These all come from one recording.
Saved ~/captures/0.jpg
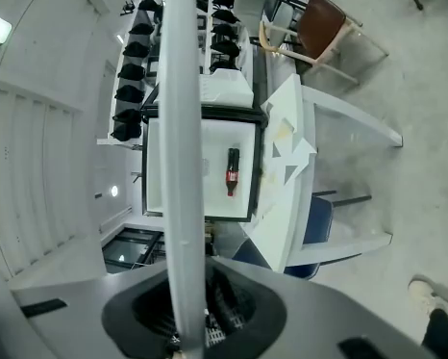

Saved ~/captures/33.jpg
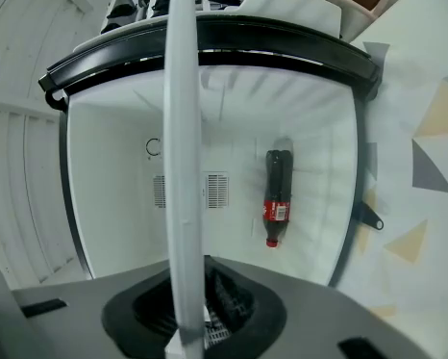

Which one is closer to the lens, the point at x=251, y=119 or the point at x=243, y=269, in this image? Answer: The point at x=243, y=269.
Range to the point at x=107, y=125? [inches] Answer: 8.0 inches.
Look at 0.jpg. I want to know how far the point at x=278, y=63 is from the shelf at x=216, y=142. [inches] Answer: 66.2 inches.
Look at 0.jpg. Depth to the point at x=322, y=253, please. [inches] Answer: 16.8 inches.
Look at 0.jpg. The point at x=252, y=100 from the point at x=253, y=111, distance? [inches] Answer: 1.6 inches.
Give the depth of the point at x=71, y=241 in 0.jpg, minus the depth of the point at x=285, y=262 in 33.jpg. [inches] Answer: 37.1 inches.
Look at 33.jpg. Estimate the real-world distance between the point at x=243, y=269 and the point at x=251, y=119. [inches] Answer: 11.2 inches.
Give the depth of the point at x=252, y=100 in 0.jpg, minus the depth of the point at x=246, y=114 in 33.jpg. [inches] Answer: 9.1 inches.
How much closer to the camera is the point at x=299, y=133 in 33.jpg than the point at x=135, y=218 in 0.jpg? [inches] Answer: 192.7 inches.
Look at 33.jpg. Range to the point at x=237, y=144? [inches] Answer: 14.4 inches.
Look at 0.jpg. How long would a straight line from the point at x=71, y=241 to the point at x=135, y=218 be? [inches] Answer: 168.6 inches.
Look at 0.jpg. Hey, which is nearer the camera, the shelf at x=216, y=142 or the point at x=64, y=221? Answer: The shelf at x=216, y=142.
